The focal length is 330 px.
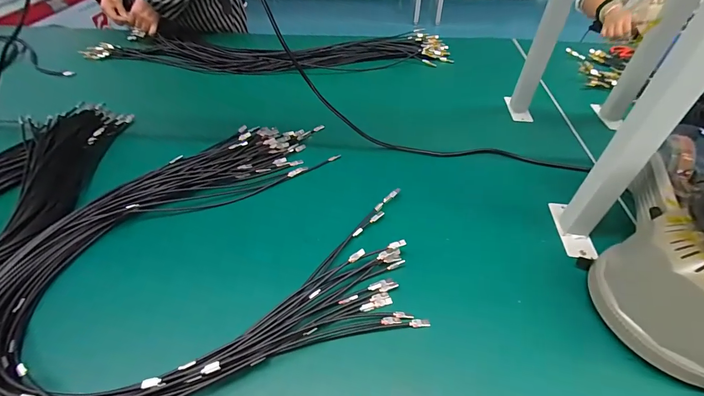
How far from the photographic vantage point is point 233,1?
3.478ft

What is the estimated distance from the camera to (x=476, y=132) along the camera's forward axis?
767mm

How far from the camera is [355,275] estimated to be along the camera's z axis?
1.353 ft

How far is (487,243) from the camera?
464 millimetres

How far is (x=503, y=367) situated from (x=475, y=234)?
171mm

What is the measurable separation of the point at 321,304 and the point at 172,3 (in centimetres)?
97.2

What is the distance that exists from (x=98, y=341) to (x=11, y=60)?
3.185 ft

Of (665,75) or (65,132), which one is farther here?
(65,132)

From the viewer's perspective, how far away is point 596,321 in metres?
0.376

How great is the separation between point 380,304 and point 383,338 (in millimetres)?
52

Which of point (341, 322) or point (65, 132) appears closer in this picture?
point (341, 322)

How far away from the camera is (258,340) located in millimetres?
353

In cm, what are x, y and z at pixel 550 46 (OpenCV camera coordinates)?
(36.6, -27.9, 61.1)

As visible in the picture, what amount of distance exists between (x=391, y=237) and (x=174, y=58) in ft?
2.637

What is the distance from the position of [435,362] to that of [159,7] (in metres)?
1.096

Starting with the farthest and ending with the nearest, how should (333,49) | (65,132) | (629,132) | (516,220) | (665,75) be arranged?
(333,49) > (65,132) > (516,220) > (629,132) > (665,75)

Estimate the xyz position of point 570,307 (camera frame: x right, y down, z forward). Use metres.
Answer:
(0.256, 0.128, 0.387)

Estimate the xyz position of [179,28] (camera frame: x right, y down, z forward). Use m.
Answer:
(-0.515, -0.508, 0.991)

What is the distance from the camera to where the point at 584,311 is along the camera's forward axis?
0.383 meters

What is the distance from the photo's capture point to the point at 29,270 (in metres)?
0.407

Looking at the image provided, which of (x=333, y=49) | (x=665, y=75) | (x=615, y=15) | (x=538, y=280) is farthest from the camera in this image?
(x=615, y=15)

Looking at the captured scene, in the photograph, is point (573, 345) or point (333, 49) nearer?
point (573, 345)

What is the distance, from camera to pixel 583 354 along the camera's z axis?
36.4 cm
